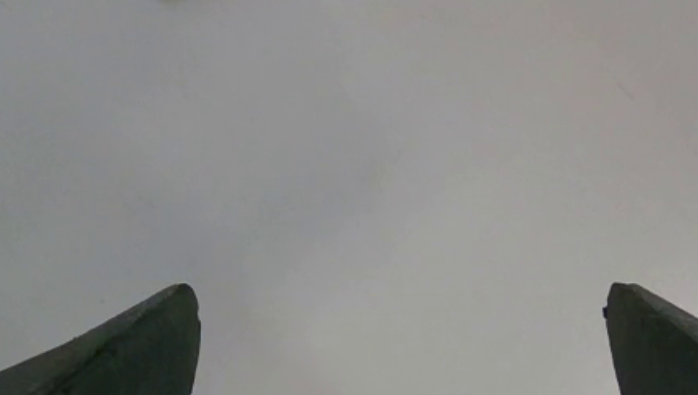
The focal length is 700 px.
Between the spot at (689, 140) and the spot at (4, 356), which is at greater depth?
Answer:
The spot at (4, 356)
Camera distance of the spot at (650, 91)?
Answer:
Roughly 24.8 cm
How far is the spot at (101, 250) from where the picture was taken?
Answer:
Roughly 28.3 cm
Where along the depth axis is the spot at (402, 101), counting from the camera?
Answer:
Roughly 26.2 cm
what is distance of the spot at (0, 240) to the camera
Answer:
Roughly 29.0 cm
